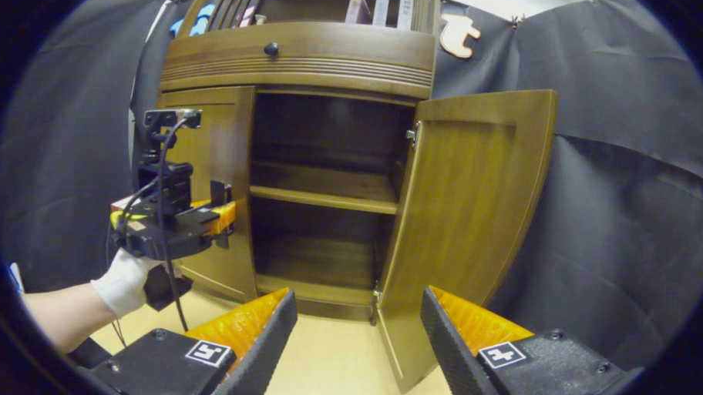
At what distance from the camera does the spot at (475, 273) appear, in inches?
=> About 8.4 inches.
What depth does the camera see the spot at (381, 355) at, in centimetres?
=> Close to 47.8 centimetres.
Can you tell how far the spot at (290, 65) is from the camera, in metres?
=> The camera is 0.362 metres from the spot at (290, 65).
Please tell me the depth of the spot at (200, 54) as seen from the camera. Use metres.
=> Approximately 0.342 metres.
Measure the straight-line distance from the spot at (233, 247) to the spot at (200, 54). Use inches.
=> Just about 18.6 inches.
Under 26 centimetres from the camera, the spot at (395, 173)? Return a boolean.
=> false
